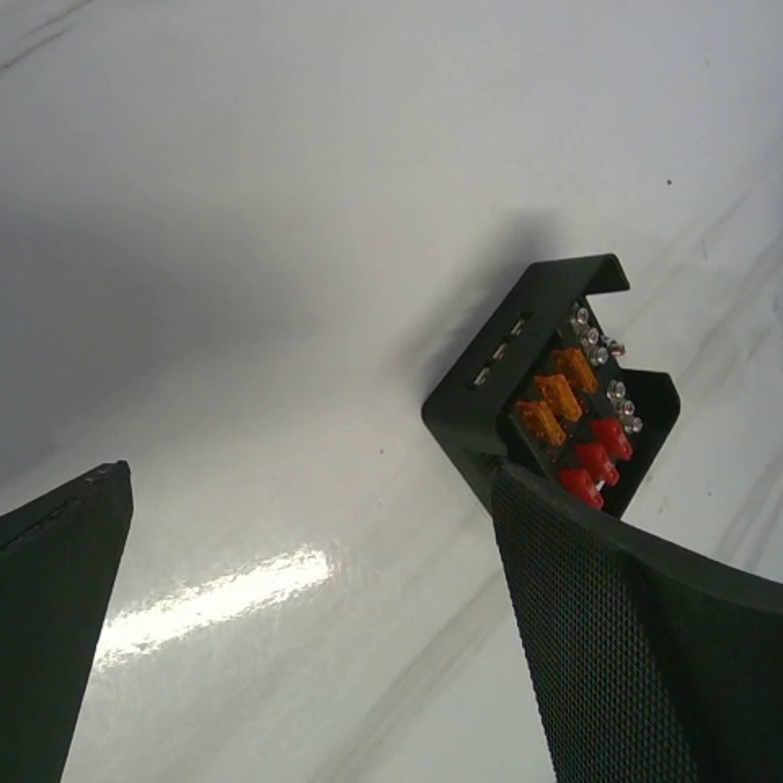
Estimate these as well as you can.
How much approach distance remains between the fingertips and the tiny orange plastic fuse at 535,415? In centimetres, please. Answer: 4.9 cm
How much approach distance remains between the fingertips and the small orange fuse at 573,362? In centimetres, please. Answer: 6.8 cm
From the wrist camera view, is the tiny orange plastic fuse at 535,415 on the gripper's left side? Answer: nope
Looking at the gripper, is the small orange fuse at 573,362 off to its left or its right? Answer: right
